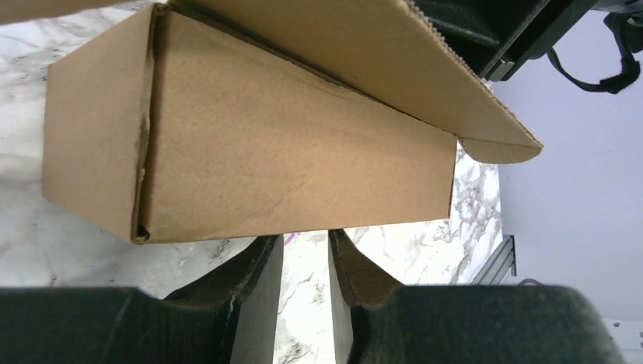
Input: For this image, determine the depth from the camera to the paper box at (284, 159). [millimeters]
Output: 98
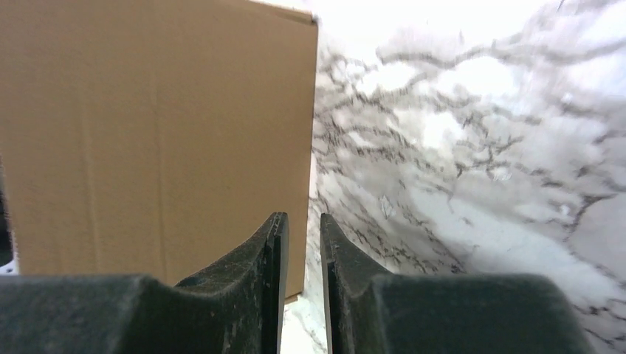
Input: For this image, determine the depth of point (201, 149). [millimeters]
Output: 149
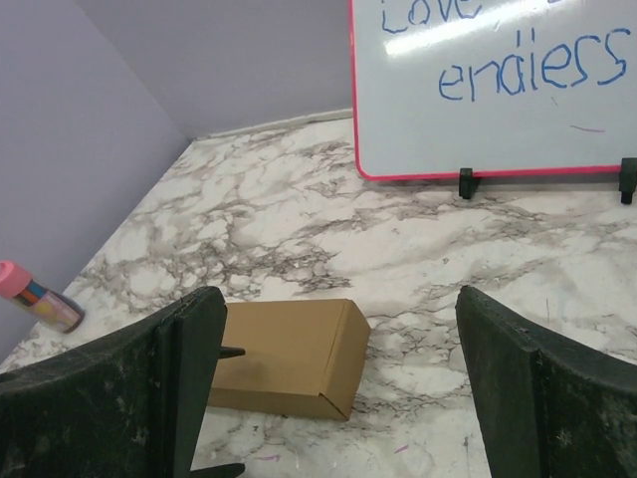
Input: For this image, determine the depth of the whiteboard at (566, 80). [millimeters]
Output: 389
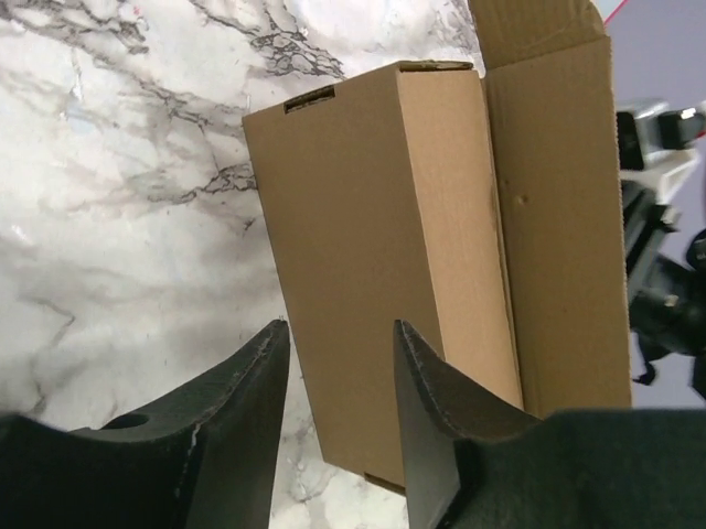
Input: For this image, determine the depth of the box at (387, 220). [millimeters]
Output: 174
